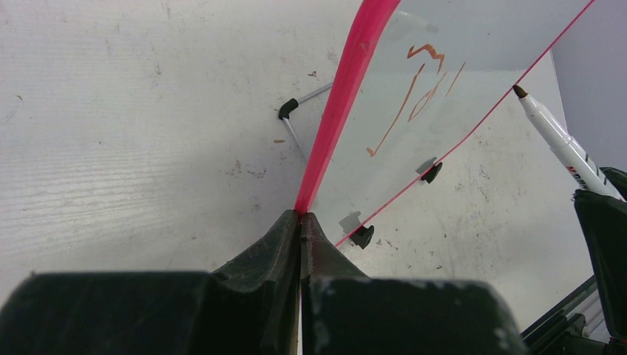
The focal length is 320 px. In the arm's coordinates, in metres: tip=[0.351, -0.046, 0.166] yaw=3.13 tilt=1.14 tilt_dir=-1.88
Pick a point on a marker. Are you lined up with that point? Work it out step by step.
Marker: at (567, 149)
Going straight down, the gripper lands at: (212, 226)
Error right in the image ≈ 0.100 m
Error up in the image ≈ 0.031 m
Image right, in the arm's axes = (cos(yaw), sin(yaw)) = (cos(3.13), sin(3.13)) = (-1.000, 0.012)
Image up, in the arm's axes = (-sin(yaw), cos(yaw)) = (-0.012, -1.000)
Move = error right × image right + error up × image up = 0.100 × (-1.000, 0.012) + 0.031 × (-0.012, -1.000) = (-0.100, -0.030) m
Target = tip + move = (0.351, -0.046) + (-0.100, -0.030) = (0.251, -0.076) m
Length of the move = √((-0.100)² + (-0.030)²) = 0.104 m
Lined up (within 0.02 m)? 0.104 ≥ 0.02, so no
